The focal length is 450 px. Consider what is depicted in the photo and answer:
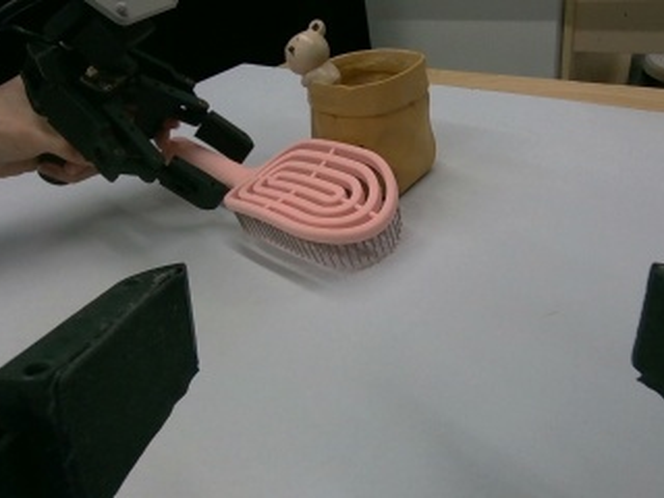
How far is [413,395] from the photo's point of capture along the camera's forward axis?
17.4 cm

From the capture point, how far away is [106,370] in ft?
0.216

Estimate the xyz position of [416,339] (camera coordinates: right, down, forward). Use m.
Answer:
(0.037, 0.040, 0.197)

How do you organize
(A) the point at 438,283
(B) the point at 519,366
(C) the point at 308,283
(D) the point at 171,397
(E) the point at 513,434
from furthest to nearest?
(C) the point at 308,283
(A) the point at 438,283
(B) the point at 519,366
(E) the point at 513,434
(D) the point at 171,397

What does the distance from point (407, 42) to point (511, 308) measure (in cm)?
156.6

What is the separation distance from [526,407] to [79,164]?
0.314 meters

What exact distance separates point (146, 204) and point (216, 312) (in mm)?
171

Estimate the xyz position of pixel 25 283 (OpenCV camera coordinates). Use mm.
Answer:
(-201, 23, 316)

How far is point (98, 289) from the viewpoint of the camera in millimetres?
288

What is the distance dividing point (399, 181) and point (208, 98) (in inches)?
15.33

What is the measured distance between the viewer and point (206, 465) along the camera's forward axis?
0.571ft

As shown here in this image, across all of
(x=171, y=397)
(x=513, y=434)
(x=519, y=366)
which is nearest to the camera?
(x=171, y=397)

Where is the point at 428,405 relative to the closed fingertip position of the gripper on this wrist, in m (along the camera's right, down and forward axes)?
(0.018, 0.053, 0.059)

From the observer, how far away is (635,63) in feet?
5.294

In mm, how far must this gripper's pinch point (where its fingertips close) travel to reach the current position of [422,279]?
119

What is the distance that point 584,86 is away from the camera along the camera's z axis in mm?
418

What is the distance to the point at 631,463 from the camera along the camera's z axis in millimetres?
134

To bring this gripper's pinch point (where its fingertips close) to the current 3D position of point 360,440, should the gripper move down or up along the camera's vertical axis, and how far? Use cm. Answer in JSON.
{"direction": "down", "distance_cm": 6.4}

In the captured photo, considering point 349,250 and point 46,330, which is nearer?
point 349,250

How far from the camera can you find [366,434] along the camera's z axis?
6.57 inches

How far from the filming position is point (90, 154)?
27.8 cm

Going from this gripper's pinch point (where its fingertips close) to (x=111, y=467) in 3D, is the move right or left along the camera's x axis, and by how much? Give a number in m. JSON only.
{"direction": "left", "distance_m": 0.051}

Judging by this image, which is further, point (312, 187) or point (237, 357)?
point (312, 187)

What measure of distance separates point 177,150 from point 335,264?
5.95 inches

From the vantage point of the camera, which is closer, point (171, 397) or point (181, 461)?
point (171, 397)

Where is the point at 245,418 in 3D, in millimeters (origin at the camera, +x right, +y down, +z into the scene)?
(-34, 69, 187)

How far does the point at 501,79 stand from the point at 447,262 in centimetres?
33.3
